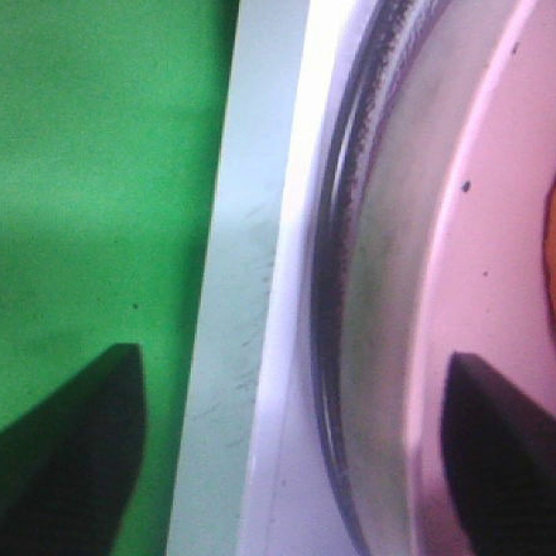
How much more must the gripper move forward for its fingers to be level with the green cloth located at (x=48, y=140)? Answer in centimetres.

3.6 centimetres

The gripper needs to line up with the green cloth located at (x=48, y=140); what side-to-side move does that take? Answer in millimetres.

left by 55 millimetres

